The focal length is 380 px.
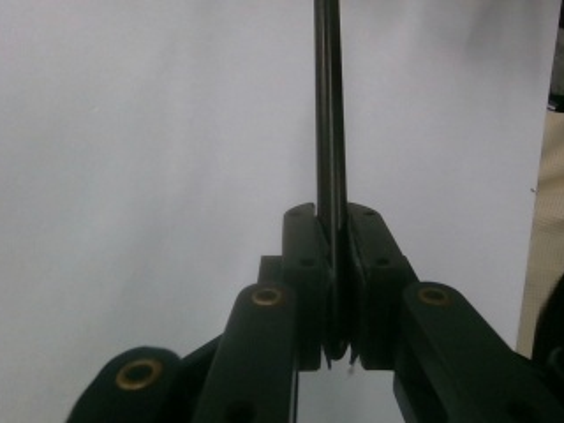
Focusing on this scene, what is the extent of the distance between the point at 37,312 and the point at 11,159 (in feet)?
0.22

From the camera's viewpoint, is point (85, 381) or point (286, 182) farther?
point (286, 182)

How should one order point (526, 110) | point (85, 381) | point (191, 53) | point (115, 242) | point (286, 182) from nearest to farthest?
point (85, 381), point (115, 242), point (286, 182), point (191, 53), point (526, 110)

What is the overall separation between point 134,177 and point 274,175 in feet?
0.20

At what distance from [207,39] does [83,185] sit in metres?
0.10

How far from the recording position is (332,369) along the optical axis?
0.492ft

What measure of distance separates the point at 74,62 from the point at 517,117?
248mm

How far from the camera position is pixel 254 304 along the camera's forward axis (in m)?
0.07

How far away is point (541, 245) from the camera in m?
0.28

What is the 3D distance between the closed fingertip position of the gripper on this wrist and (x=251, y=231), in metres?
0.06

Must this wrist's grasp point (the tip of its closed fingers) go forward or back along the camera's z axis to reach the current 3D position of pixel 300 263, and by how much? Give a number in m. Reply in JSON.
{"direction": "back", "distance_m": 0.031}

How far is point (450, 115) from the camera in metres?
0.22

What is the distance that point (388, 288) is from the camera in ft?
0.25

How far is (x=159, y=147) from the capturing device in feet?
0.58

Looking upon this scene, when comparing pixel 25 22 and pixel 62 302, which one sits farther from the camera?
pixel 25 22

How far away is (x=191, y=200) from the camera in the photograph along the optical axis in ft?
0.56

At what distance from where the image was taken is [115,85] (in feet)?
0.61

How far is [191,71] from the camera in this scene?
0.20 meters

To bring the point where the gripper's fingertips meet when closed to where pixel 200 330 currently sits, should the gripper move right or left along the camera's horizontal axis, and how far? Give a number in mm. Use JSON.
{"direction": "left", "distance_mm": 44}

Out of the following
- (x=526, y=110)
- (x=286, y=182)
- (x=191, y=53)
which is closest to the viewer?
(x=286, y=182)

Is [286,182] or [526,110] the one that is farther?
[526,110]

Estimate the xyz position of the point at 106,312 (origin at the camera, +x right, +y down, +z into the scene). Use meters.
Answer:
(-0.066, 0.038, 0.145)

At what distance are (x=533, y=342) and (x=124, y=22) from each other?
12.47 inches

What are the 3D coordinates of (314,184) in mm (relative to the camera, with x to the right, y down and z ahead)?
(16, -13, 184)

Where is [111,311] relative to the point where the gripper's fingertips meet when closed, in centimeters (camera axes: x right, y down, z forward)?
(-7.7, 3.0, 3.3)

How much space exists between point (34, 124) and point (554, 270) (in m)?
0.33

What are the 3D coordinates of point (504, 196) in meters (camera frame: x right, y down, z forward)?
(0.120, -0.008, 0.201)
